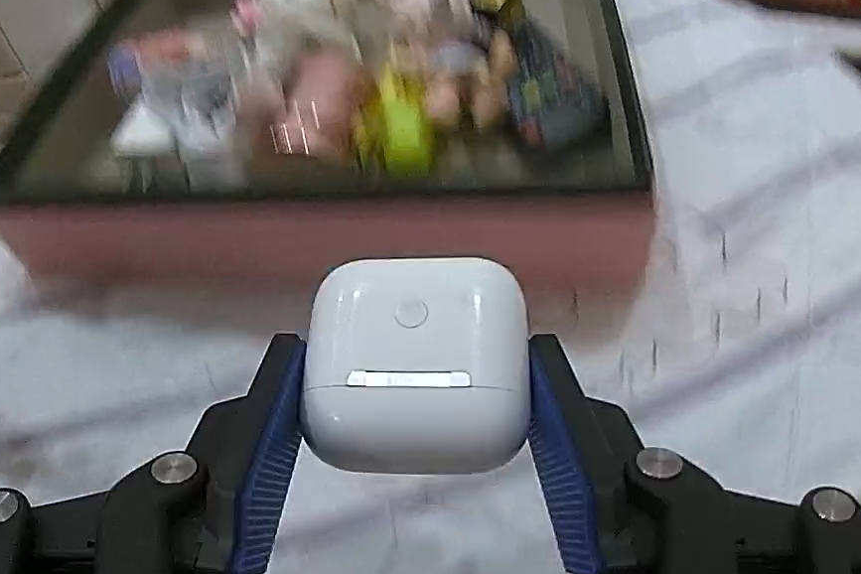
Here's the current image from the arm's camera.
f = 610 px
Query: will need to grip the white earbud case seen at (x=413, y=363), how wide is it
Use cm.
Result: To fit around the white earbud case seen at (x=413, y=363), the fingers should spread 4.0 centimeters.
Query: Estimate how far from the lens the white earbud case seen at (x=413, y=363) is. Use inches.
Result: The white earbud case seen at (x=413, y=363) appears at a camera distance of 4.1 inches.
